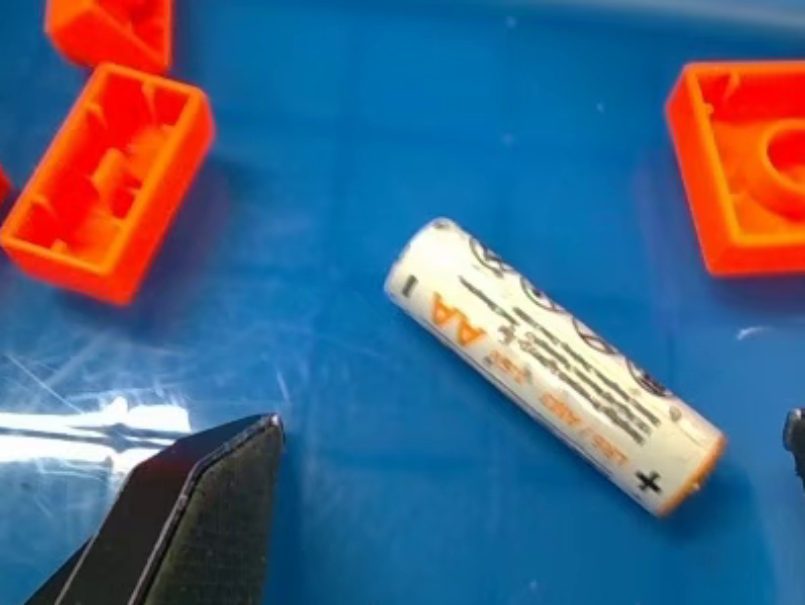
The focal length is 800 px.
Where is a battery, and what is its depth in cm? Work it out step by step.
Location: (547, 359)
Endpoints: (404, 248), (700, 483)
Size in pixels = √((700 − 404)² + (483 − 248)²) = 378 px
Actual size ≈ 5.1 cm
Depth = focal length × actual size ÷ size in pixels = 800 × 5.1 ÷ 378 = 10.8 cm
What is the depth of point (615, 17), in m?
0.146
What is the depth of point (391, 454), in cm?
11.4
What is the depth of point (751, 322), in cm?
12.7
